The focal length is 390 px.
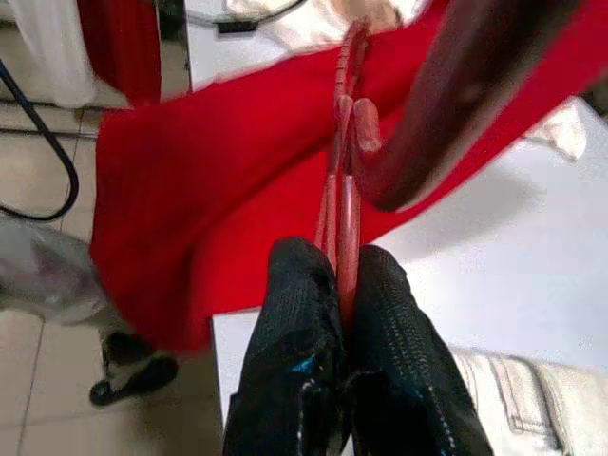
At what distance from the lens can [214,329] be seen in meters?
0.270

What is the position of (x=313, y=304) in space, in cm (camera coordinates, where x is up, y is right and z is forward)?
(-1.3, 0.2, 6.5)

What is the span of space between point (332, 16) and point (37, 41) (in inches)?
32.61

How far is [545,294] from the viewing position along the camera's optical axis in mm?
374

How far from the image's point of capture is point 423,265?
353mm

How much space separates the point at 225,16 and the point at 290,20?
0.277 ft

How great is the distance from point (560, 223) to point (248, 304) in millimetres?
383

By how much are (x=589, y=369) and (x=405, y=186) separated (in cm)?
38.4

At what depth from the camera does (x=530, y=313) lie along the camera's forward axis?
354 mm

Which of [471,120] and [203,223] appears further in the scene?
[203,223]

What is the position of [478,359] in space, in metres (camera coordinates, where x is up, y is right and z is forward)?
(-0.089, 0.118, 0.258)

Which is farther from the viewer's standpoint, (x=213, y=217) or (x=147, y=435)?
(x=147, y=435)

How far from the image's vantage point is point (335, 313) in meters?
0.068

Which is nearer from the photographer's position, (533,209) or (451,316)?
(451,316)

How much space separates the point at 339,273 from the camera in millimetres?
77

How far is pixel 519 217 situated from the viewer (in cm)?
43.4

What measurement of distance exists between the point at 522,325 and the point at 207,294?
0.273 meters

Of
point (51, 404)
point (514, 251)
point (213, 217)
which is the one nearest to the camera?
point (213, 217)

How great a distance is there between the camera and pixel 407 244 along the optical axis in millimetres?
362

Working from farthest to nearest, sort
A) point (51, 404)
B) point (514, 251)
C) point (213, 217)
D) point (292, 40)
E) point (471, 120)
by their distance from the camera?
point (51, 404) > point (292, 40) > point (514, 251) > point (213, 217) > point (471, 120)

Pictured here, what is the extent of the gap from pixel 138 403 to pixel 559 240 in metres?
0.861

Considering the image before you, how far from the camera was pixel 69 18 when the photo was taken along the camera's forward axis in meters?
0.915

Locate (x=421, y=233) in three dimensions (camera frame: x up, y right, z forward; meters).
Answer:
(-0.007, 0.116, 0.377)
